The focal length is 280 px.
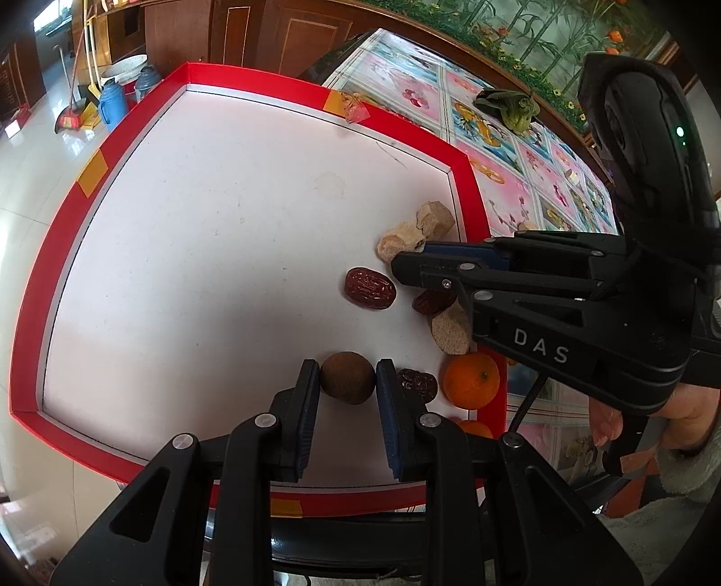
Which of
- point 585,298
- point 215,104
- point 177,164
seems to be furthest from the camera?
point 215,104

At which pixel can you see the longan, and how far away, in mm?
[346,377], 112 mm

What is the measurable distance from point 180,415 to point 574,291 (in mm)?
167

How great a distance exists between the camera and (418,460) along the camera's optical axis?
6.5 cm

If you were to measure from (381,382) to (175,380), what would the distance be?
3.59 inches

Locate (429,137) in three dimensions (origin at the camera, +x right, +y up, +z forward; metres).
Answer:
(0.071, 0.136, 0.203)

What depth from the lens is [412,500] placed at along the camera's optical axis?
0.103 meters

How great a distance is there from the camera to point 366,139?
20.5 cm

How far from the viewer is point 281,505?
8.6 centimetres

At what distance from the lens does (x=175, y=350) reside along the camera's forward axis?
0.355 feet

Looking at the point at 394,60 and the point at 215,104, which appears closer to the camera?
the point at 215,104

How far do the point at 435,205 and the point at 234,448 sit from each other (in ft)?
0.601

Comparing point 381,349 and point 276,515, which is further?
point 381,349

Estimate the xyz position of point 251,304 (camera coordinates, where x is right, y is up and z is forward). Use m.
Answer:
(-0.046, -0.004, 0.129)

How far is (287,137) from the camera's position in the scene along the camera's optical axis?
17.4 centimetres

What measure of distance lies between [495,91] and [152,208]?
1.636 feet

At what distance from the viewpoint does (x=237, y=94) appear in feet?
0.552

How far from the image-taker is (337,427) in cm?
12.4
